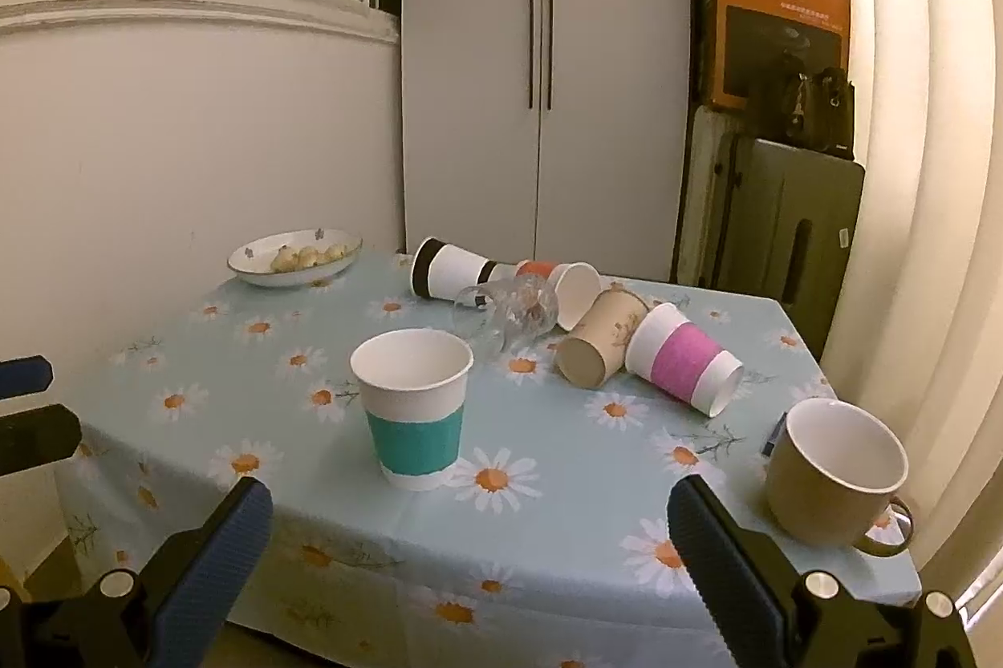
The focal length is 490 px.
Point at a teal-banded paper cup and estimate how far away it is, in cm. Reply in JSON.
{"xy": [394, 359], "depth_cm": 32.3}
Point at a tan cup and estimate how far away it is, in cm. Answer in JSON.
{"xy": [590, 355], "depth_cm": 41.2}
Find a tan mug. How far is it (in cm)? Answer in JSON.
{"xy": [844, 467], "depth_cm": 27.3}
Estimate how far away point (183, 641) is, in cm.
6.4
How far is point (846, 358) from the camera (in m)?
1.009
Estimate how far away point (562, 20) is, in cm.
135.3
